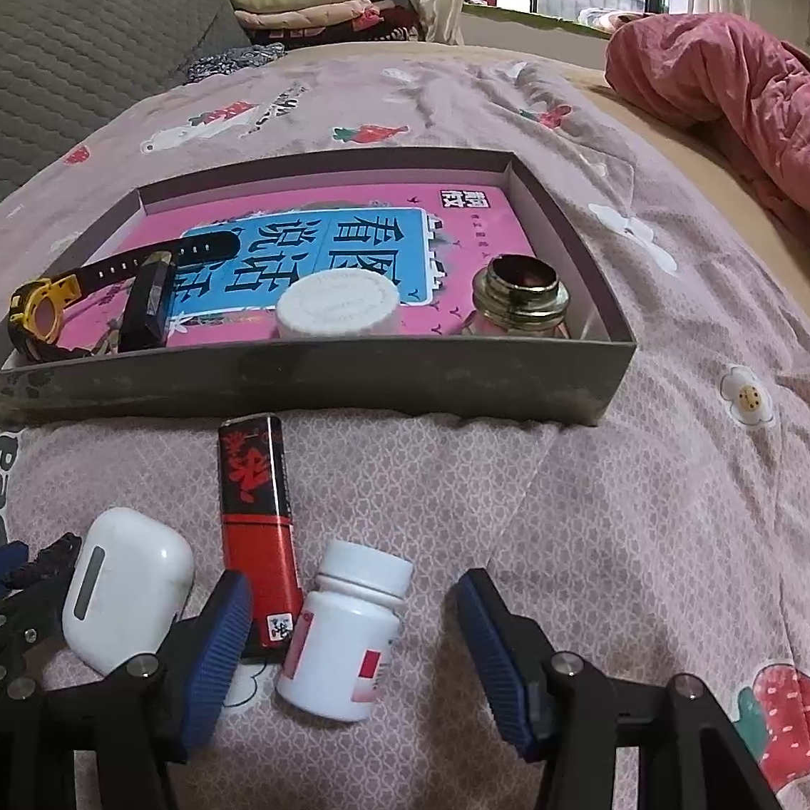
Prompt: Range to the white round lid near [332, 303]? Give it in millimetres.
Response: 160

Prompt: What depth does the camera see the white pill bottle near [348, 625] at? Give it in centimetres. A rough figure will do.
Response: 11

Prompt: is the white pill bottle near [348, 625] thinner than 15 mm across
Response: No

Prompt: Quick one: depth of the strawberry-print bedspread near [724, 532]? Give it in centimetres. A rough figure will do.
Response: 11

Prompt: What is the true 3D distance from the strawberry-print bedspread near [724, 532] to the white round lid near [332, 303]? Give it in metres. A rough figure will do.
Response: 0.17

